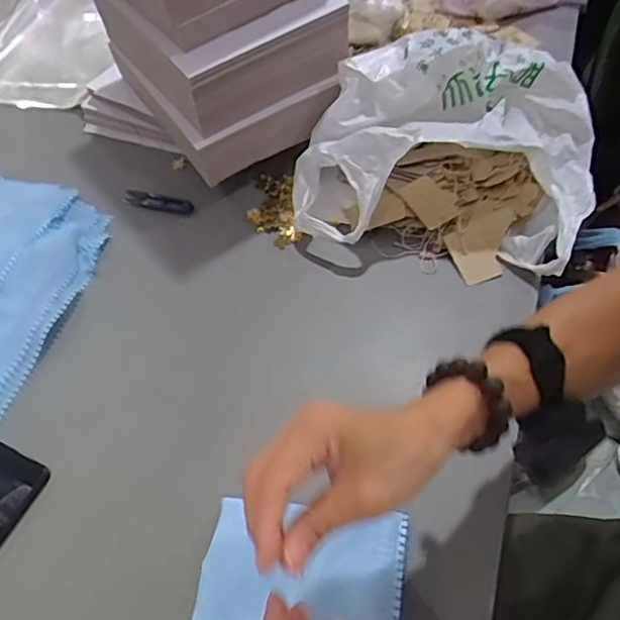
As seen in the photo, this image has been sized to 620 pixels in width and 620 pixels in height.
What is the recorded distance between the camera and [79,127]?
2.927 feet

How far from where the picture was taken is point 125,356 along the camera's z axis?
670 mm

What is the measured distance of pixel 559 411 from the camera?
42.4 cm

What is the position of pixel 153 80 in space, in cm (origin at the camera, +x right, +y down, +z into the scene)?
(-18.4, -27.1, 73.2)

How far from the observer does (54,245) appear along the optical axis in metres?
0.726

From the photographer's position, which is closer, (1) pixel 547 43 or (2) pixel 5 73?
(1) pixel 547 43

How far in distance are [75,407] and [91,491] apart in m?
0.094

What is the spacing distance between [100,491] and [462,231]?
0.454m

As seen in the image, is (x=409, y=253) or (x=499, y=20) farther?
(x=499, y=20)

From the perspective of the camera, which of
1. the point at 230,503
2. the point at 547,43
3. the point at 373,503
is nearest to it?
the point at 373,503

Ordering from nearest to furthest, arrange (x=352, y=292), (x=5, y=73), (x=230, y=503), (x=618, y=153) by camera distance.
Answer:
(x=230, y=503) < (x=352, y=292) < (x=5, y=73) < (x=618, y=153)

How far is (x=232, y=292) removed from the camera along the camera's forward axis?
2.307ft

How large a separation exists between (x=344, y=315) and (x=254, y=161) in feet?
0.760

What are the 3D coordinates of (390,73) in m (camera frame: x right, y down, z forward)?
(0.089, -0.261, 0.685)

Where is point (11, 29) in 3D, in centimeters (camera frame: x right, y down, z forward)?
(-52.2, -49.0, 108.5)

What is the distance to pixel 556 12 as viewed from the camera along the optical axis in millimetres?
942

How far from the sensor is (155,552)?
55.7 centimetres

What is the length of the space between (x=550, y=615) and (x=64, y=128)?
2.793ft

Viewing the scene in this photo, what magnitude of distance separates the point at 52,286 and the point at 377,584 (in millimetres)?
470

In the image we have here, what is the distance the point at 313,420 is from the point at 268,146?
0.482m

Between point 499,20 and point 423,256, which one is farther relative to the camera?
point 499,20

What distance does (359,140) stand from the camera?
2.138ft

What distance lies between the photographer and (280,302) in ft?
2.262
